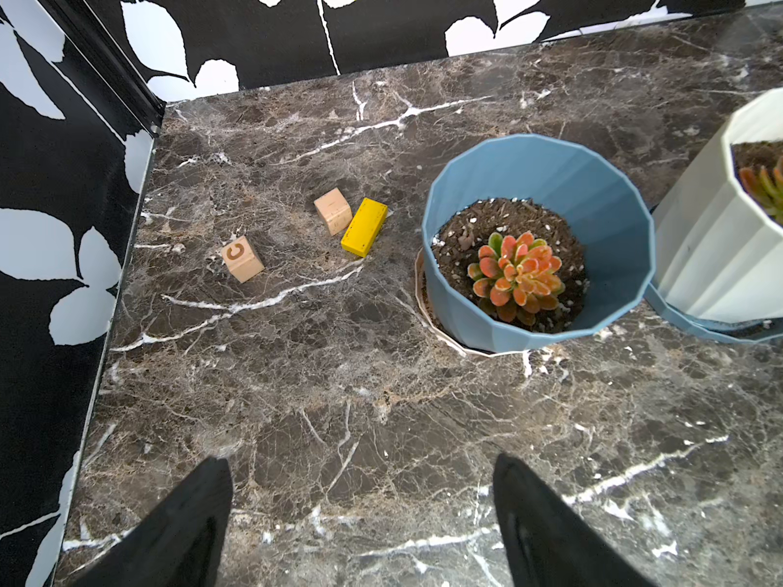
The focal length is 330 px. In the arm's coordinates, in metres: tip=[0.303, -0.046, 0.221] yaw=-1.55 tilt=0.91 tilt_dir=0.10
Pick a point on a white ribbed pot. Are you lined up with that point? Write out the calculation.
White ribbed pot: at (736, 270)
Going straight down, the gripper lands at: (387, 457)
Gap right in the picture ≈ 0.242 m
Gap up in the picture ≈ 0.105 m
Picture right, in the arm's axes = (cos(yaw), sin(yaw)) = (cos(-1.55), sin(-1.55)) = (0.021, -1.000)
Picture up, in the arm's axes = (-sin(yaw), cos(yaw)) = (1.000, 0.021)
Move = gap right × picture right + gap up × picture up = 0.242 × (0.021, -1.000) + 0.105 × (1.000, 0.021) = (0.110, -0.240) m
New position = tip + move = (0.303, -0.046) + (0.110, -0.240) = (0.413, -0.286) m
Length of the move = √(0.110² + (-0.240)²) = 0.264 m
Lined up (within 0.02 m)? 0.264 ≥ 0.02, so no
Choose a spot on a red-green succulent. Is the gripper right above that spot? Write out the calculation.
Red-green succulent: at (514, 276)
Going straight down, the gripper lands at: (387, 457)
Gap right in the picture ≈ 0.096 m
Gap up in the picture ≈ 0.106 m
Picture right, in the arm's axes = (cos(yaw), sin(yaw)) = (cos(-1.55), sin(-1.55)) = (0.021, -1.000)
Picture up, in the arm's axes = (-sin(yaw), cos(yaw)) = (1.000, 0.021)
Move = gap right × picture right + gap up × picture up = 0.096 × (0.021, -1.000) + 0.106 × (1.000, 0.021) = (0.108, -0.094) m
New position = tip + move = (0.303, -0.046) + (0.108, -0.094) = (0.411, -0.140) m
Length of the move = √(0.108² + (-0.094)²) = 0.143 m
Lined up (within 0.02 m)? 0.143 ≥ 0.02, so no
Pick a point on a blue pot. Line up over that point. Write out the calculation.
Blue pot: at (546, 169)
Going straight down, the gripper lands at: (387, 457)
Gap right in the picture ≈ 0.131 m
Gap up in the picture ≈ 0.181 m
Picture right, in the arm's axes = (cos(yaw), sin(yaw)) = (cos(-1.55), sin(-1.55)) = (0.021, -1.000)
Picture up, in the arm's axes = (-sin(yaw), cos(yaw)) = (1.000, 0.021)
Move = gap right × picture right + gap up × picture up = 0.131 × (0.021, -1.000) + 0.181 × (1.000, 0.021) = (0.184, -0.127) m
New position = tip + move = (0.303, -0.046) + (0.184, -0.127) = (0.487, -0.173) m
Length of the move = √(0.184² + (-0.127)²) = 0.224 m
Lined up before the move (within 0.02 m)? 0.224 ≥ 0.02, so no
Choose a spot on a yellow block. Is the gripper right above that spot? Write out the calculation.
Yellow block: at (364, 229)
Going straight down, the gripper lands at: (387, 457)
Gap right in the picture ≈ -0.015 m
Gap up in the picture ≈ 0.204 m
Picture right, in the arm's axes = (cos(yaw), sin(yaw)) = (cos(-1.55), sin(-1.55)) = (0.021, -1.000)
Picture up, in the arm's axes = (-sin(yaw), cos(yaw)) = (1.000, 0.021)
Move = gap right × picture right + gap up × picture up = -0.015 × (0.021, -1.000) + 0.204 × (1.000, 0.021) = (0.204, 0.019) m
New position = tip + move = (0.303, -0.046) + (0.204, 0.019) = (0.507, -0.027) m
Length of the move = √(0.204² + 0.019²) = 0.205 m
Lined up (within 0.02 m)? 0.205 ≥ 0.02, so no
